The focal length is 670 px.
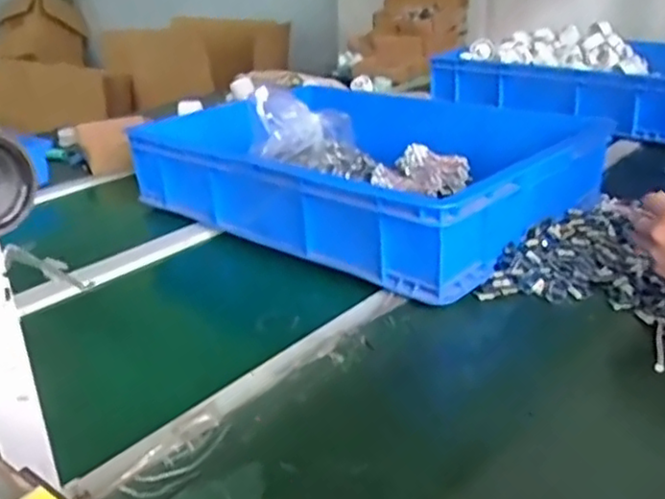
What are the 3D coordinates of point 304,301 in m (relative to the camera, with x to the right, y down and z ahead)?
(-0.036, 0.069, 0.882)

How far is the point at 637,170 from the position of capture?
3.653 ft

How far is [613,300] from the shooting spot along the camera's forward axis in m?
0.72

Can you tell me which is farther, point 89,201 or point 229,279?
point 89,201

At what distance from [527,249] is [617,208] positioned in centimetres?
23.2

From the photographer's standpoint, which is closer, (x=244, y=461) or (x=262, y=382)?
(x=244, y=461)

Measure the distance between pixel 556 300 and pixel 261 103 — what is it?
46.2cm

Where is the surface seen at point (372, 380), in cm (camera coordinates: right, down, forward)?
(3.6, 11.7, 60.0)

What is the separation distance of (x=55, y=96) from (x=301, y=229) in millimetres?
2183

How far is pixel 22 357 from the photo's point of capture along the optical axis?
40.6 cm

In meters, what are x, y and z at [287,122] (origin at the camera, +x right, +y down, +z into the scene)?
(-0.065, -0.182, 0.964)

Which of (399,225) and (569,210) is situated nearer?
(399,225)

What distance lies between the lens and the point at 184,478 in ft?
1.63

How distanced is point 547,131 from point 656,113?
0.967 feet

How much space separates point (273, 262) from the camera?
34.97 inches

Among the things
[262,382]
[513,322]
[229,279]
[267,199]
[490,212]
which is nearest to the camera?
[262,382]

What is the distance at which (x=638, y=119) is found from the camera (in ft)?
3.96

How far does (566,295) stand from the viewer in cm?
73.4

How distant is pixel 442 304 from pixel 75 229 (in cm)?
74.2

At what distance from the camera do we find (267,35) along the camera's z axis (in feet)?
7.81

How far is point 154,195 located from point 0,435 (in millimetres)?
644

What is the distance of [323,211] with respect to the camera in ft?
2.54

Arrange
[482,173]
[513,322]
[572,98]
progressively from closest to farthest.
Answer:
[513,322] → [482,173] → [572,98]
